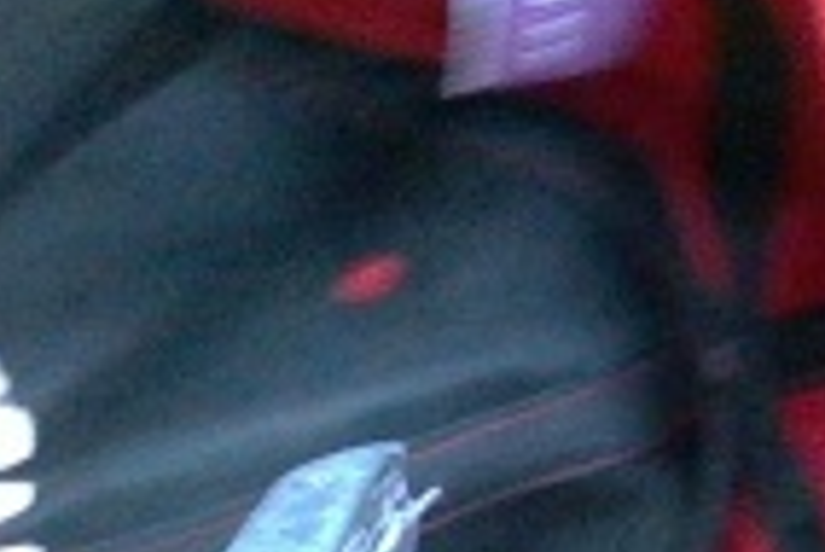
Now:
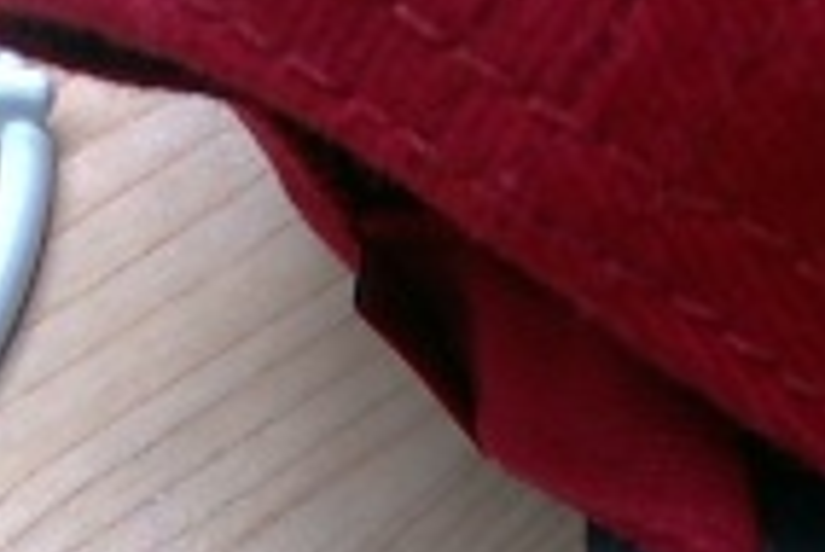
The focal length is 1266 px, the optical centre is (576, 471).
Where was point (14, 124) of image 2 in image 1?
out of view
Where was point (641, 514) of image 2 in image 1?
moved
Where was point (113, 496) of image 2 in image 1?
out of view
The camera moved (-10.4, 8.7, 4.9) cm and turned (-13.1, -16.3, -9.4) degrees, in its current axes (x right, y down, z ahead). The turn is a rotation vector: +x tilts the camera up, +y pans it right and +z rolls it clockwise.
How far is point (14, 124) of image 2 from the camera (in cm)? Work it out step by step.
Match in image 1: out of view, so can't triangulate
Estimated depth ≈ 14.3 cm
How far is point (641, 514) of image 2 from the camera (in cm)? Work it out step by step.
Match in image 1: it moved, so can't triangulate
Estimated depth ≈ 8.4 cm
